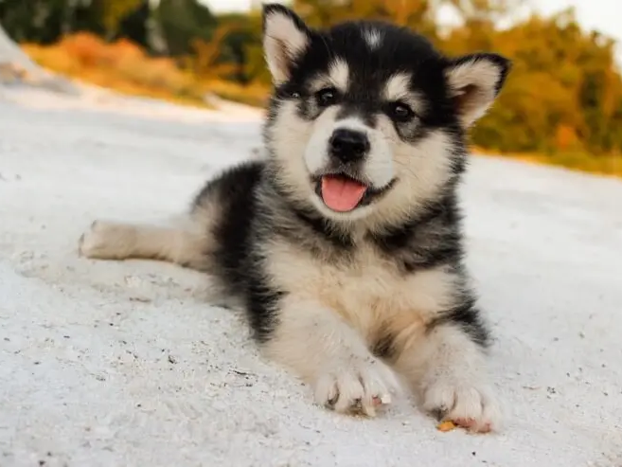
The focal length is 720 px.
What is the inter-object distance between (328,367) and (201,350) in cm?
48

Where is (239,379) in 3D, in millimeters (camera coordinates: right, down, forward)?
(-223, 458, 2264)

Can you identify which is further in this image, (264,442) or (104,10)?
(104,10)

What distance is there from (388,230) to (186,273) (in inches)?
47.8

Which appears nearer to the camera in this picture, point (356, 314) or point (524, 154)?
point (356, 314)

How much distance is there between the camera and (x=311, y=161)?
2.62m

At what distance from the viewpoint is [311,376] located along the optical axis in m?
2.35

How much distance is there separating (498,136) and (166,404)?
978cm

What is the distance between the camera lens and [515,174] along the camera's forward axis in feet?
29.1

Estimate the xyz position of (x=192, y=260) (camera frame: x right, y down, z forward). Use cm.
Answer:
(-62, 14, 374)

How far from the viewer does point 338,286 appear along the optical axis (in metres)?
2.69

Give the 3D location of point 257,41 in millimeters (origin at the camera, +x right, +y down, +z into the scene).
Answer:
(-1147, -4157, 15585)

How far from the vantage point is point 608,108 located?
10974mm

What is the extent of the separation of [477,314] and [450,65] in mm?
996

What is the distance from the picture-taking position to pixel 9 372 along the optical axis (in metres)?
1.96

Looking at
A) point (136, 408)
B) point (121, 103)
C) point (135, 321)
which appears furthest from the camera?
point (121, 103)

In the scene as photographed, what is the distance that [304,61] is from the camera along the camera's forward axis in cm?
297

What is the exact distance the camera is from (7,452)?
157 centimetres

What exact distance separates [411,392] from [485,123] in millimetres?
9013

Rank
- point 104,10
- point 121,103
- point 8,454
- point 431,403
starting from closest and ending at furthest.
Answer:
point 8,454
point 431,403
point 121,103
point 104,10

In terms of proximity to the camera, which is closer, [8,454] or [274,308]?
[8,454]

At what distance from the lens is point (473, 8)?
12564 mm

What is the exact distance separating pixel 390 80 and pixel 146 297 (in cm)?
134
